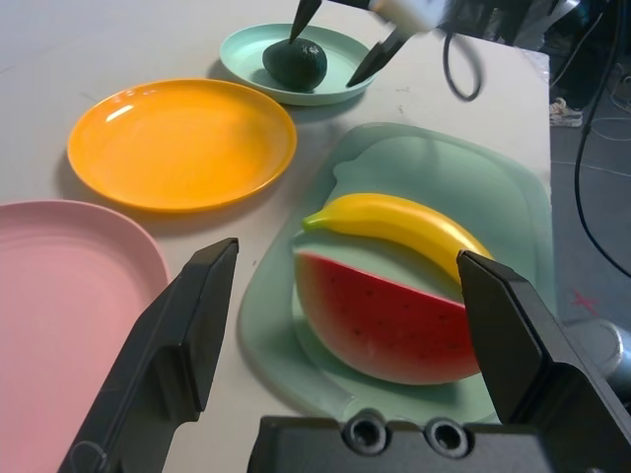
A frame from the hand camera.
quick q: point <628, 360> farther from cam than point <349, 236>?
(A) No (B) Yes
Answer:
(B) Yes
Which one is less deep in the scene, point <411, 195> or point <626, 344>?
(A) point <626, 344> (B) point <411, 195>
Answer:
(B) point <411, 195>
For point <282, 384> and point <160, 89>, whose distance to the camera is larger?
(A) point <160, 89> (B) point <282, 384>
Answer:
(A) point <160, 89>
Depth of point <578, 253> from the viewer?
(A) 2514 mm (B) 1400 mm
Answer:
(B) 1400 mm
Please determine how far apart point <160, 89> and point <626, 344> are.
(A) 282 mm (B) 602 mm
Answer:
(B) 602 mm
